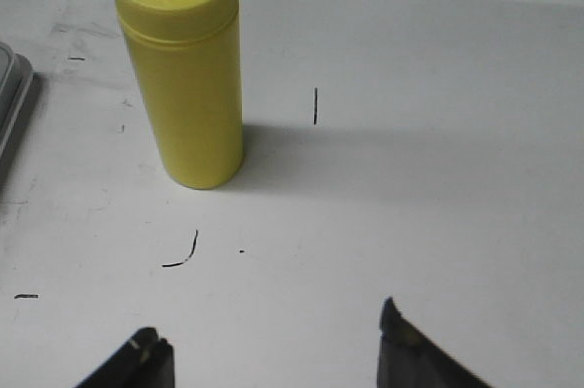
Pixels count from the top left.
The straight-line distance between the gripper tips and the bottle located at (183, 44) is 0.18 metres.
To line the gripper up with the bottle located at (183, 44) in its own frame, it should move 0.04 metres to the left and 0.07 metres up.
